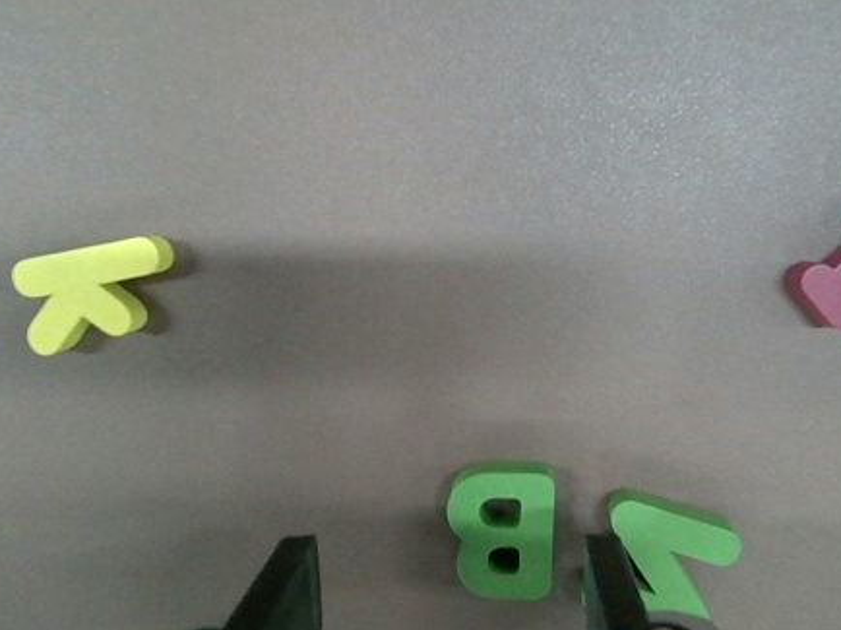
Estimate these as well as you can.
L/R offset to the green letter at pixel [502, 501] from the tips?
right by 1.2 cm
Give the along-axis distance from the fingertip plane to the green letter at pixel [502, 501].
1.5 cm
